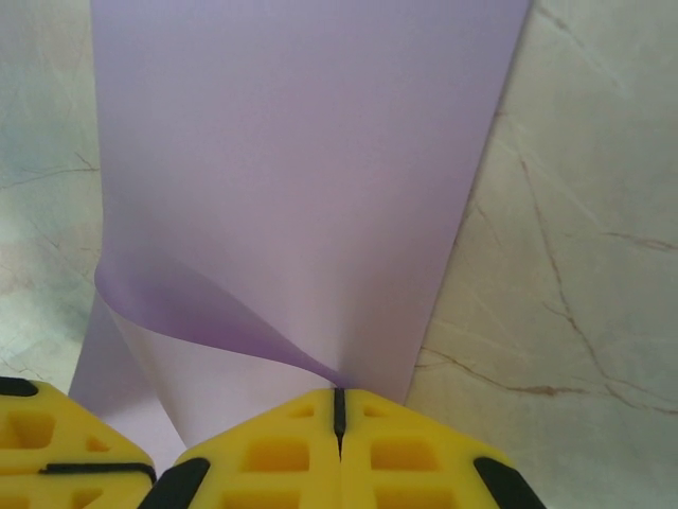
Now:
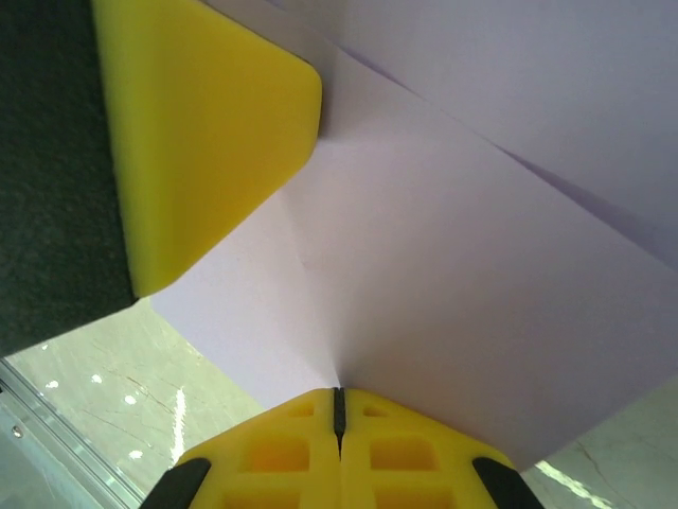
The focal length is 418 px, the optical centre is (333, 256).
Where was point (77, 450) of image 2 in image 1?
out of view
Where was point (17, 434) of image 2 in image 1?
out of view
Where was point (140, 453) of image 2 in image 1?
out of view
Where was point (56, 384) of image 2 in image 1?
out of view
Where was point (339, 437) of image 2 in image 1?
on the gripper
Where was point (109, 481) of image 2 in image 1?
out of view
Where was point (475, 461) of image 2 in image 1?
on the gripper
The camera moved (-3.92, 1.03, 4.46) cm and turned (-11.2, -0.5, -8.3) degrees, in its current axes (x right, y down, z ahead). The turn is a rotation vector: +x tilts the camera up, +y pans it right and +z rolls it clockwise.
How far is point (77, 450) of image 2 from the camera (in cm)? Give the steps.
In image 1: out of view, so can't triangulate
Depth by eye ≈ 25.1 cm
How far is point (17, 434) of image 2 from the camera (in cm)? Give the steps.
In image 1: out of view, so can't triangulate
Depth by eye ≈ 31.6 cm
